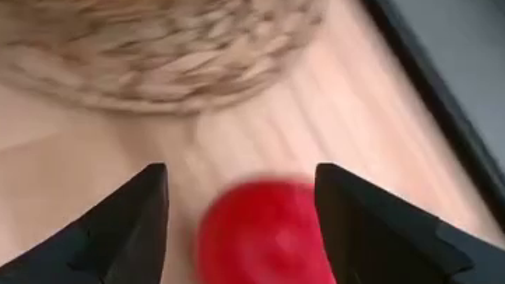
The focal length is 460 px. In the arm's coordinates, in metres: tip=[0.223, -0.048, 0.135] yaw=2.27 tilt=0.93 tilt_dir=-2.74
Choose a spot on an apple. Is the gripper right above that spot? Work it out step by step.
Apple: pixel (267, 255)
Spot straight below the gripper: (115, 274)
Error right in the image ≈ 0.052 m
Error up in the image ≈ 0.002 m
Image right, in the arm's axes = (cos(yaw), sin(yaw)) = (cos(2.27), sin(2.27)) = (-0.644, 0.765)
Image up, in the arm's axes = (-sin(yaw), cos(yaw)) = (-0.765, -0.644)
Move = error right × image right + error up × image up = 0.052 × (-0.644, 0.765) + 0.002 × (-0.765, -0.644) = (-0.035, 0.038) m
Goal = tip + move = (0.223, -0.048) + (-0.035, 0.038) = (0.188, -0.010) m
Distance to move = √((-0.035)² + 0.038²) = 0.052 m
Lined up (within 0.02 m)? 0.052 ≥ 0.02, so no
